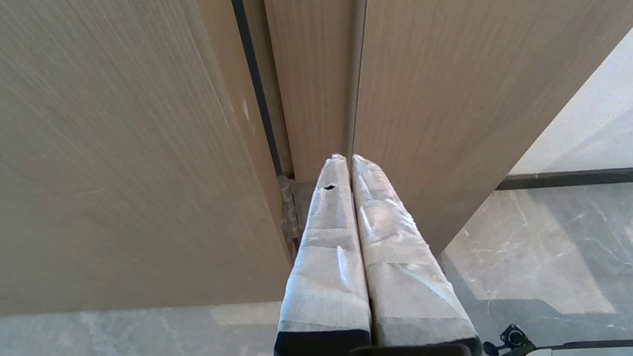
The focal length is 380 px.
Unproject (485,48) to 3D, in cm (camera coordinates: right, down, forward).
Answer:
(11.1, -8.5, 24.8)

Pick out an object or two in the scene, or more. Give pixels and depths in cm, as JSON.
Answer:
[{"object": "wooden door", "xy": [90, 135], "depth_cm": 22.2}]

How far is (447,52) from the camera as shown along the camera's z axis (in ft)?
0.817

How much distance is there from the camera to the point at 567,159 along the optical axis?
718 mm

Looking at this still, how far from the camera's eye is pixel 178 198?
297mm

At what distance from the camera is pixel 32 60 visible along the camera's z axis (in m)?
0.172

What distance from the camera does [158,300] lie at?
0.626 meters

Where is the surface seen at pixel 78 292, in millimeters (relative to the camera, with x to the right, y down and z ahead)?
(-359, 172, 559)

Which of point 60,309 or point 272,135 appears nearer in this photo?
point 272,135

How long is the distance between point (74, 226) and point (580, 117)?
71.0cm

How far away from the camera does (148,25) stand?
15.9cm

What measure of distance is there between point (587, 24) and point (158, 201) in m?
0.322

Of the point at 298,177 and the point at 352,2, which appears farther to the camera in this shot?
the point at 298,177

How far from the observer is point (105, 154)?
239mm

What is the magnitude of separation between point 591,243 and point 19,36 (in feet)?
2.893

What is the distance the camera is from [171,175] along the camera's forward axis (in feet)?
0.871

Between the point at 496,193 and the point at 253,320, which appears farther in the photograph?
the point at 496,193

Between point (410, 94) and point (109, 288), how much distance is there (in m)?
0.507
